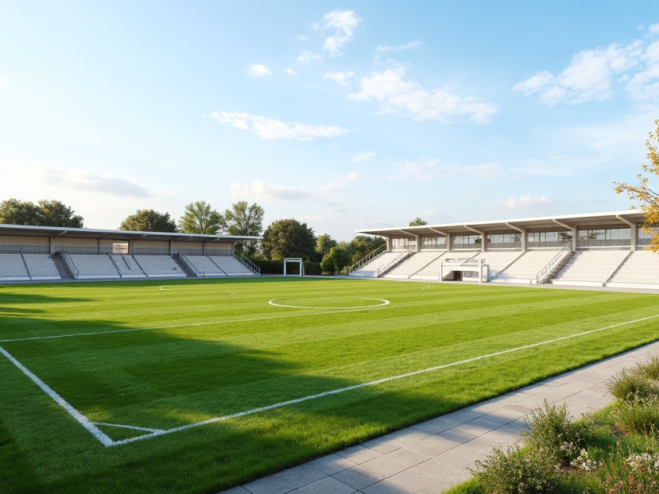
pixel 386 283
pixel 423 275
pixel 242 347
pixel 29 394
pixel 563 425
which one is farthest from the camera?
pixel 423 275

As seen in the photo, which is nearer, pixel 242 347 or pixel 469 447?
pixel 469 447

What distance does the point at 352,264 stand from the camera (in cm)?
7026

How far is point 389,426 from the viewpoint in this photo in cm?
665

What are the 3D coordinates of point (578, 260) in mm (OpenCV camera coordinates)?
(24907, 1369, 46149)

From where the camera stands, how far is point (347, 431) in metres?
6.46

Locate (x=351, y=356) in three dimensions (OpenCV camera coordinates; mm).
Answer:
(536, 2638, 11238)

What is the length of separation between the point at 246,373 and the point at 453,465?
5.27m

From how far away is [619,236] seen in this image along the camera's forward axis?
4658 centimetres

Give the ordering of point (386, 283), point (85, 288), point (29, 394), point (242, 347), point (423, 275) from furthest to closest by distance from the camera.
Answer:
point (423, 275) > point (386, 283) > point (85, 288) > point (242, 347) > point (29, 394)

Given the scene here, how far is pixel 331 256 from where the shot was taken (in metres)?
65.8

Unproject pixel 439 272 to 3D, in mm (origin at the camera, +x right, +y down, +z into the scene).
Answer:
(12522, 2898, 52316)

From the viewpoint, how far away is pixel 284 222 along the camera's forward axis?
78.8 meters

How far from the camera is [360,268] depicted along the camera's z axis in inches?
2624

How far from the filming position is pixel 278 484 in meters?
5.12

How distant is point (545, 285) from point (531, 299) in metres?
15.8

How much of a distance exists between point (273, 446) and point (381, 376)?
12.6 feet

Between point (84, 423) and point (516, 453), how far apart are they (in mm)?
5914

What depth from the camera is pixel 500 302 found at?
24.6 m

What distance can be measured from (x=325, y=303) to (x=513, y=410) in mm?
16525

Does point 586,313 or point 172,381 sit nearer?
point 172,381

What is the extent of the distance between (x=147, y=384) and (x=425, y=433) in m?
5.43

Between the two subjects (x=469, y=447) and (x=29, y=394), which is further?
(x=29, y=394)
